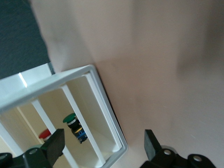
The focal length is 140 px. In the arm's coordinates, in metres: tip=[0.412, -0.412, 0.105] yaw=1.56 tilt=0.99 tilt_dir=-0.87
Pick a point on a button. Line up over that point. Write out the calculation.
Button: at (45, 134)
Going straight down, the gripper lands at: (159, 94)
Error right in the image ≈ -0.193 m
Error up in the image ≈ -0.166 m
Image right, in the arm's axes = (cos(yaw), sin(yaw)) = (cos(1.56), sin(1.56)) = (0.011, 1.000)
Image up, in the arm's axes = (-sin(yaw), cos(yaw)) = (-1.000, 0.011)
Move = error right · image right + error up · image up = -0.193 · (0.011, 1.000) + (-0.166) · (-1.000, 0.011) = (0.164, -0.195) m
New position = tip + move = (0.412, -0.412) + (0.164, -0.195) = (0.576, -0.607) m
Length of the move = √(0.164² + (-0.195)²) = 0.255 m
Lined up before the move (within 0.02 m)? 0.255 ≥ 0.02, so no
